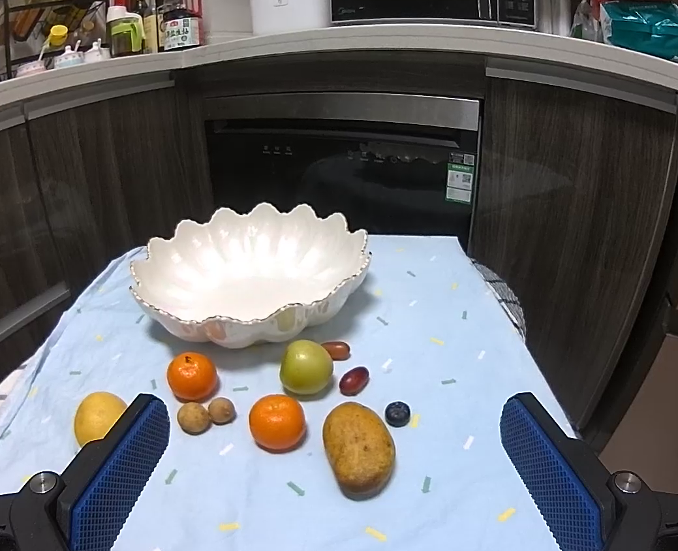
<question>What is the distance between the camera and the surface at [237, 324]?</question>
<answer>13.6 in</answer>
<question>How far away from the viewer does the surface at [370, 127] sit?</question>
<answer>26.2 in</answer>
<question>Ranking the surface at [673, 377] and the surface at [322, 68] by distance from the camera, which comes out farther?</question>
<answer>The surface at [322, 68]</answer>
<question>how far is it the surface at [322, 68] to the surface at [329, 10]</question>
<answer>13.6 in</answer>
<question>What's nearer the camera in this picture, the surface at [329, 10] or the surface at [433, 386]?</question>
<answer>The surface at [433, 386]</answer>
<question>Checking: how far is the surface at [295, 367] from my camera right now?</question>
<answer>13.2 in</answer>
